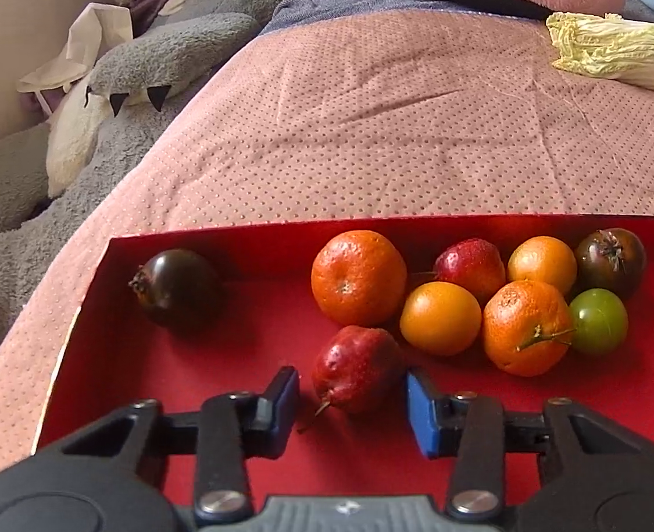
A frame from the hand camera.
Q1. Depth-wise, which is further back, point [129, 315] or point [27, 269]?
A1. point [27, 269]

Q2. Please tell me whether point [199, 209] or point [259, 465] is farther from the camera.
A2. point [199, 209]

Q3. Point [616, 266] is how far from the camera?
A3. ~16.6 cm

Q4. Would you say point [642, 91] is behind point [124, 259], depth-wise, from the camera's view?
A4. yes

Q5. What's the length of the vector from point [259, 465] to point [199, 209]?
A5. ~15.7 cm

